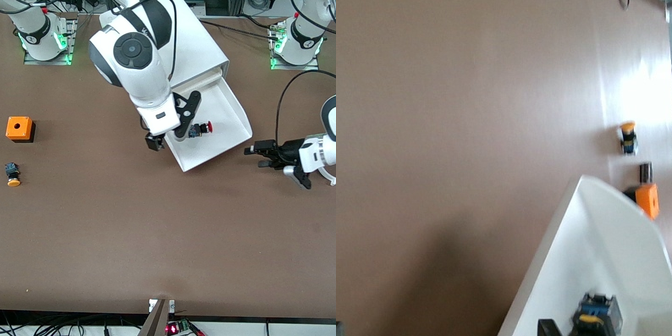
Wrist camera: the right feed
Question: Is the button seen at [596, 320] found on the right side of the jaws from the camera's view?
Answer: Yes.

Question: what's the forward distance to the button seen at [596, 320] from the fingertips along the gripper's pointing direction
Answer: Roughly 140mm.

